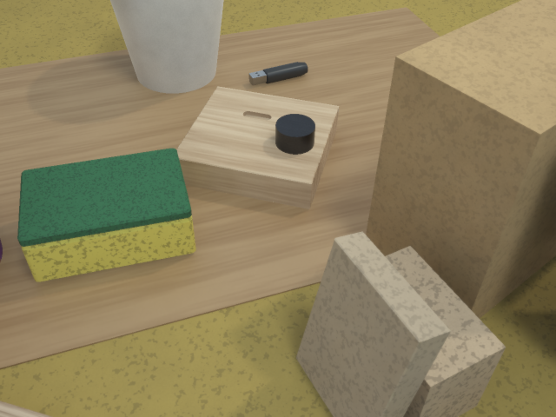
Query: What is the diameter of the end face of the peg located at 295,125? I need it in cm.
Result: About 2.5 centimetres.
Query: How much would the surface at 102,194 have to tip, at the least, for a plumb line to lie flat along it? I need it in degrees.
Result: About 90 degrees.
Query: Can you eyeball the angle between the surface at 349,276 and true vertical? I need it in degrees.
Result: About 11 degrees.
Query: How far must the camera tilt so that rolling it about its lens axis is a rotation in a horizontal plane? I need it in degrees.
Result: About 47 degrees.
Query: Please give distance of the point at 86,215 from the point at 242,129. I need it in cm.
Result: About 12.3 centimetres.
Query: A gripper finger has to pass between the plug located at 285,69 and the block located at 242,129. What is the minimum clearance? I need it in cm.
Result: About 3.6 centimetres.
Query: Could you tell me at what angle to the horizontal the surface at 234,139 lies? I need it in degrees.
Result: About 0 degrees.
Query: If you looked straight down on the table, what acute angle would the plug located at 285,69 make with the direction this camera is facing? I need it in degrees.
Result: About 65 degrees.
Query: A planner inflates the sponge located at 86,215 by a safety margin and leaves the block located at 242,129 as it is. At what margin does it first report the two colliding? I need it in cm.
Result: About 0.6 centimetres.
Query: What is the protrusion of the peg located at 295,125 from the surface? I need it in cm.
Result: About 1.3 centimetres.
